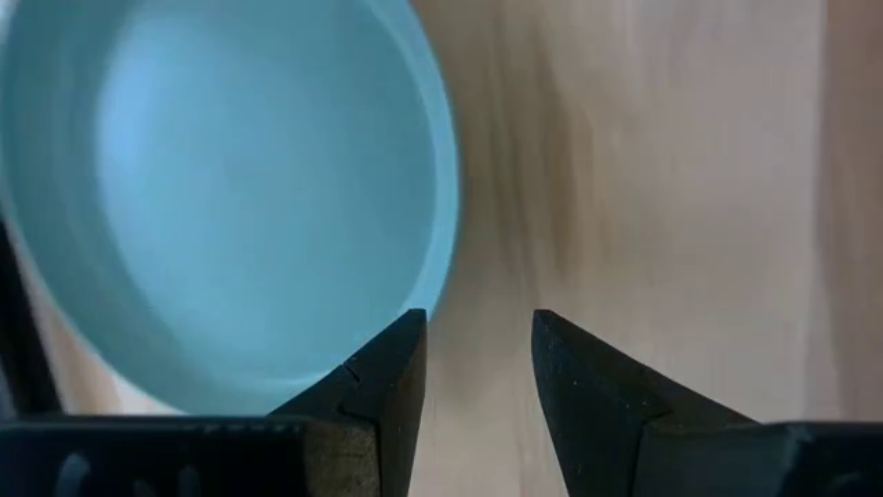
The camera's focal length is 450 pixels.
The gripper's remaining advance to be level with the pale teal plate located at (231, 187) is 71 millimeters.
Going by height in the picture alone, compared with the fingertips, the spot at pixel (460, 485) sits lower.
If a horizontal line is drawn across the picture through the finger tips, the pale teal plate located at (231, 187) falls above it.
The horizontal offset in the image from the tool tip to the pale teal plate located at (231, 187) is 92 millimeters to the left.
